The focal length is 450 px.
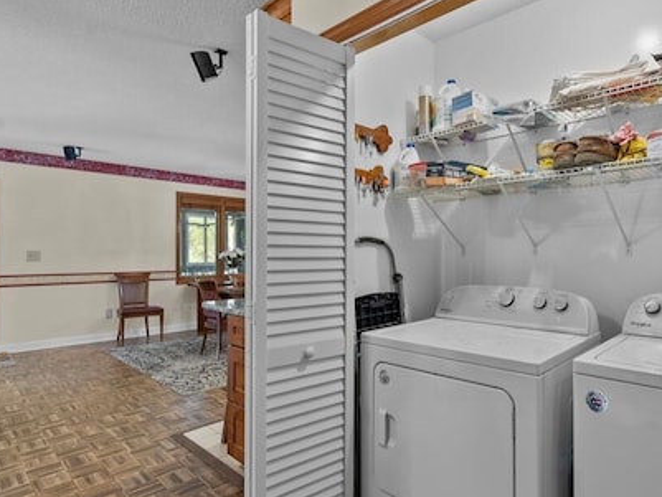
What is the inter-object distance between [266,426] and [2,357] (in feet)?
16.8

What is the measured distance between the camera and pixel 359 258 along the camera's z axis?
1830mm

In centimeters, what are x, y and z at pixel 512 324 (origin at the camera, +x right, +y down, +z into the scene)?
(73, 31, 171)

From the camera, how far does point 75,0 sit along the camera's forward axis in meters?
2.36

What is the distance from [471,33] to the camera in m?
2.17

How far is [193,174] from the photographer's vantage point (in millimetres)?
7072

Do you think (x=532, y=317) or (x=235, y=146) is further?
(x=235, y=146)

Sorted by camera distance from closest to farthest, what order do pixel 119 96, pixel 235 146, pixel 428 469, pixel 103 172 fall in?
pixel 428 469 < pixel 119 96 < pixel 235 146 < pixel 103 172

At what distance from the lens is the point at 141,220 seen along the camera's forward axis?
6.56 metres

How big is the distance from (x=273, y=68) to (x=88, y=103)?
306 cm

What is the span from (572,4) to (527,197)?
2.67ft

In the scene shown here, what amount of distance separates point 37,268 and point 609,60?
6242 millimetres

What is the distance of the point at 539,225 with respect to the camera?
1.89 metres

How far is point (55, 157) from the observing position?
5977 millimetres

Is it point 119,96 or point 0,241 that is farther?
point 0,241

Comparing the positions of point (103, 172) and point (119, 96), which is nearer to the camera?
point (119, 96)

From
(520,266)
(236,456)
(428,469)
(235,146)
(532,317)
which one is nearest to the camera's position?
(428,469)

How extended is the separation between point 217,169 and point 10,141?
2.26 meters

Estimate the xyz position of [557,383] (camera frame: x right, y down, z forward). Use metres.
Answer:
(0.66, 0.40, 1.22)

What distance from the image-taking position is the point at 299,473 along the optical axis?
1.51m

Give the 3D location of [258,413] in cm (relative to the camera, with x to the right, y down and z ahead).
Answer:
(-22, 52, 142)

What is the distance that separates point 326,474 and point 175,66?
2.70m

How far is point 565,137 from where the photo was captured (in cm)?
178
